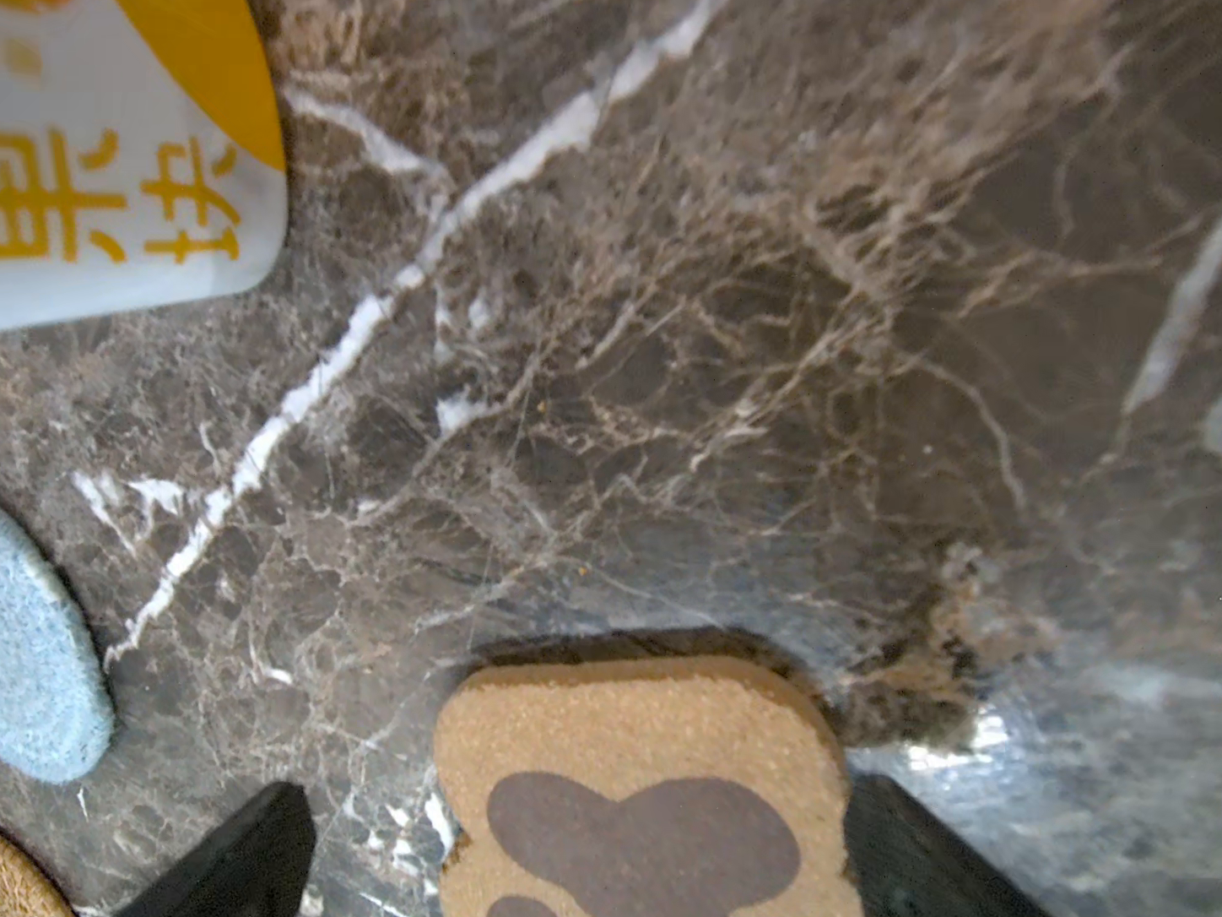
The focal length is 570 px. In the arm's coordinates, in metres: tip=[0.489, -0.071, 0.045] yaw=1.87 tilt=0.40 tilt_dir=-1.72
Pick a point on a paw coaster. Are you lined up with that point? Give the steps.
Paw coaster: pixel (646, 774)
Spot straight below the gripper: (612, 724)
Offset right in the image: about 0.007 m
Offset up in the image: about -0.009 m
Image right, in the arm's axes = (cos(yaw), sin(yaw)) = (cos(1.87), sin(1.87)) = (-0.295, 0.956)
Image up, in the arm's axes = (-sin(yaw), cos(yaw)) = (-0.956, -0.295)
Move = offset right * image right + offset up * image up = 0.007 * (-0.295, 0.956) + (-0.009) * (-0.956, -0.295) = (0.007, 0.009) m
Goal = tip + move = (0.489, -0.071) + (0.007, 0.009) = (0.496, -0.062) m
Distance to move = sqrt(0.007^2 + 0.009^2) = 0.011 m
Lined up (within 0.02 m)? 0.011 < 0.02, so yes
